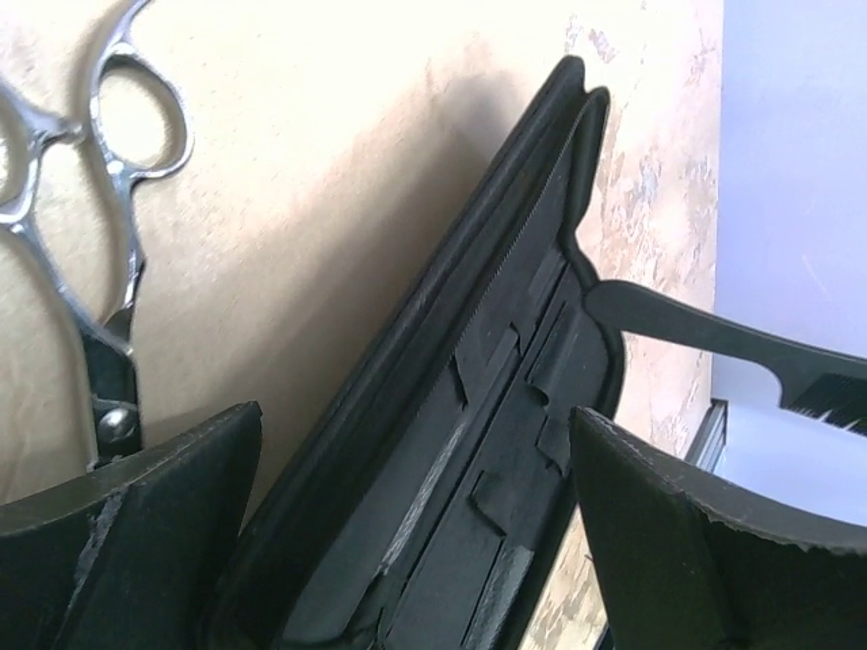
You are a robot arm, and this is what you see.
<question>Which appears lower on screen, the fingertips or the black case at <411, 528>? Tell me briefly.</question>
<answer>The black case at <411, 528> is lower in the image.</answer>
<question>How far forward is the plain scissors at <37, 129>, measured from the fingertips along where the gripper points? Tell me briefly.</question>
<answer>0.8 inches ahead.</answer>
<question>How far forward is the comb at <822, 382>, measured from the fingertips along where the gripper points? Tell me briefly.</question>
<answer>1.3 inches ahead.</answer>
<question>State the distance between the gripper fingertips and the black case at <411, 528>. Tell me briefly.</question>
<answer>2.9 inches away.</answer>
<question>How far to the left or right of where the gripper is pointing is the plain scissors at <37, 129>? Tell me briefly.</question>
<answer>Around 2.9 inches to the left.</answer>
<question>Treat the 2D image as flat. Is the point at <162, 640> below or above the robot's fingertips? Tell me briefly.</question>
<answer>The point at <162, 640> appears below the robot's fingertips in the 2D image.</answer>
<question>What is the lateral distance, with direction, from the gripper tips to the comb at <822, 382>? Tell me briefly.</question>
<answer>5.9 inches to the right, approximately.</answer>
